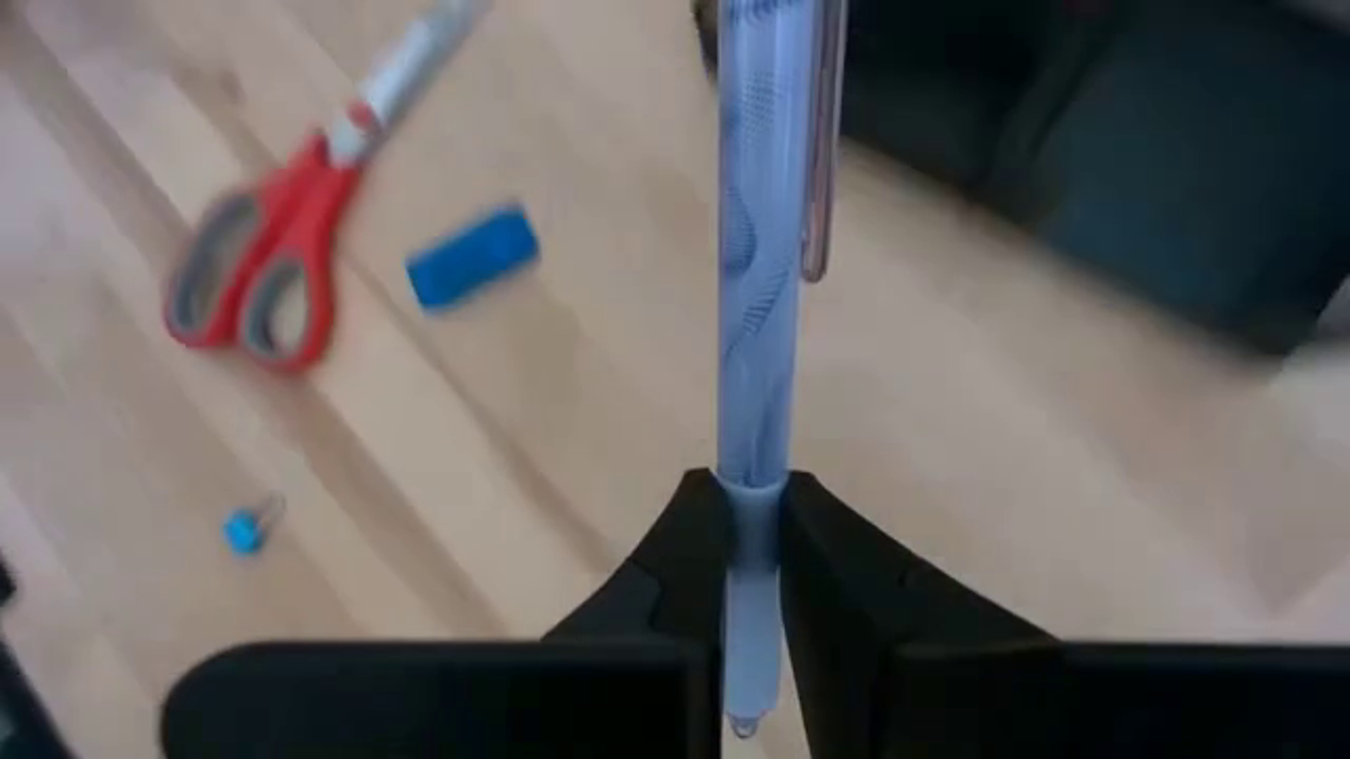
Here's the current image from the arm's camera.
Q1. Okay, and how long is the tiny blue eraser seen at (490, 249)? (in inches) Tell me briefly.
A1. I'd say 2.0 inches.

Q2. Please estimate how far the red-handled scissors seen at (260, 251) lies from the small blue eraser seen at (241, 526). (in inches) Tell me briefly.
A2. Just about 4.2 inches.

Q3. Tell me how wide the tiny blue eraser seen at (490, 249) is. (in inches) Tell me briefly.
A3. About 0.8 inches across.

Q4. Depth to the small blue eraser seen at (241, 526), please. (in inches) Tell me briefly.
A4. Somewhere near 10.5 inches.

